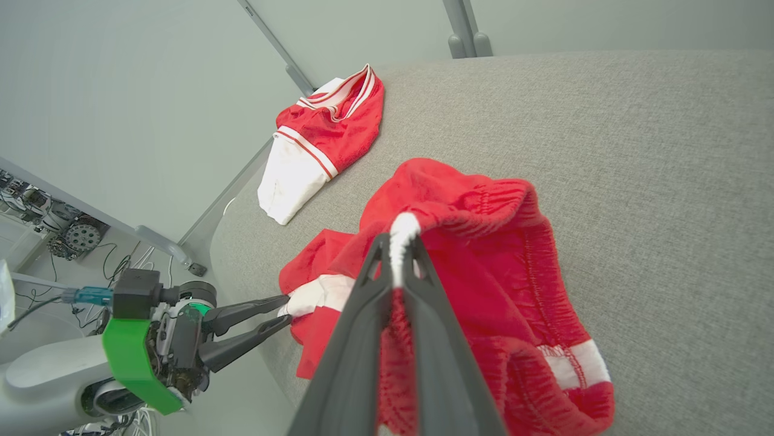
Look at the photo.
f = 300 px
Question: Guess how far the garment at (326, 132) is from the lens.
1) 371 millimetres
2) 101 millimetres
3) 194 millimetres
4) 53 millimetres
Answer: 1

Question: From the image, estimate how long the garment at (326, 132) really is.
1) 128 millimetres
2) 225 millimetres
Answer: 2

